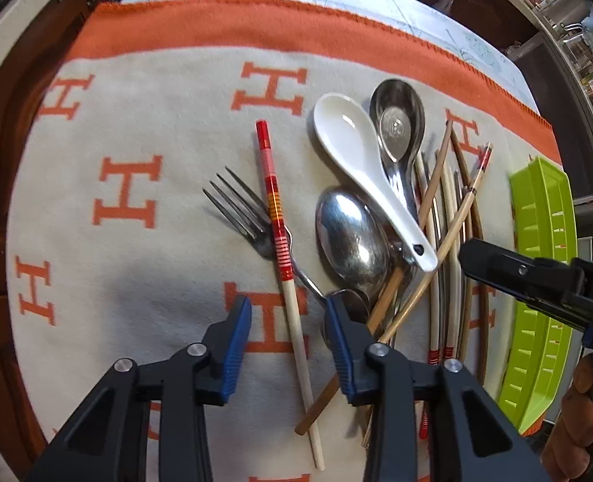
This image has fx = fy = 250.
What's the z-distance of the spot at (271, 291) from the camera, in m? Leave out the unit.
0.136

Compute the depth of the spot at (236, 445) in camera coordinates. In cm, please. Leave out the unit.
12.2

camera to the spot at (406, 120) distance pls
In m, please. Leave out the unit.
0.145

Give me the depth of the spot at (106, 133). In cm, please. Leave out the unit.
12.2

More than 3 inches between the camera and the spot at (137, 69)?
yes

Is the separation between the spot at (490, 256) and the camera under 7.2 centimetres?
no

